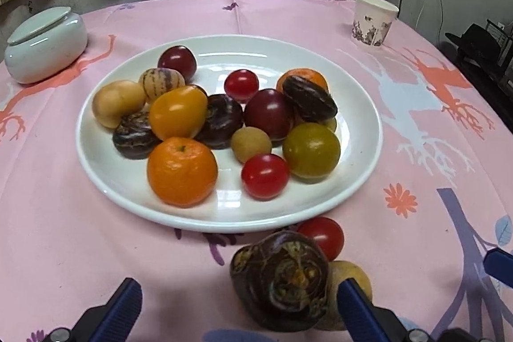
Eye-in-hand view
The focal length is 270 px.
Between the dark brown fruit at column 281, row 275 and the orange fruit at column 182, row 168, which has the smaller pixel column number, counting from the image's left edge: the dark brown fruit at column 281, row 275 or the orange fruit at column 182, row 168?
the orange fruit
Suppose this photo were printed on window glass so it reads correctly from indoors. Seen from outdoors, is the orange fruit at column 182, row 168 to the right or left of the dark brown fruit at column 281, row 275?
right
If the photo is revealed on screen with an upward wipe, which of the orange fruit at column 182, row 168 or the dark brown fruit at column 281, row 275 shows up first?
the dark brown fruit
